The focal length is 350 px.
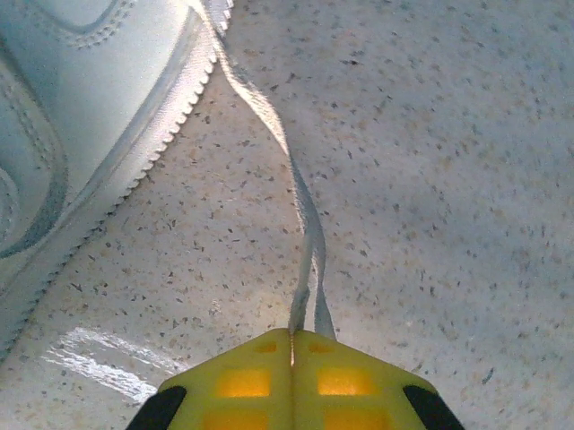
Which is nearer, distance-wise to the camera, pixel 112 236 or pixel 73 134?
pixel 73 134

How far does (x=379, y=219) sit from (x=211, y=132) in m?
0.082

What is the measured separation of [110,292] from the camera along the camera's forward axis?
0.493 ft

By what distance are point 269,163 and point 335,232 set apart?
0.136 ft

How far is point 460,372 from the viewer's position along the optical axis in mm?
156

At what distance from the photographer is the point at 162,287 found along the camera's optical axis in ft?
0.496

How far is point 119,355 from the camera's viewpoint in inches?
5.94

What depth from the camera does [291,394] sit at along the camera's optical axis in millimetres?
61

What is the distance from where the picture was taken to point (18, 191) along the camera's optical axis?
0.327 feet

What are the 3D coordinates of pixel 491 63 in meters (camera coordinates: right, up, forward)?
(0.090, 0.069, 0.154)

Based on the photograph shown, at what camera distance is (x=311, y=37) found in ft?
0.495

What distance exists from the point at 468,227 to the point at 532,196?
0.106ft

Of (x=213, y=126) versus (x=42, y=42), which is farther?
(x=213, y=126)

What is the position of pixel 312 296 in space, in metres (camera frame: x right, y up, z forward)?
(0.010, -0.034, 0.152)

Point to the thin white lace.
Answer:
(300, 193)

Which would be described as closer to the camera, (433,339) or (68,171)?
(68,171)

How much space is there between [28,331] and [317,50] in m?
0.174

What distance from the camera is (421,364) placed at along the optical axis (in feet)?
0.511
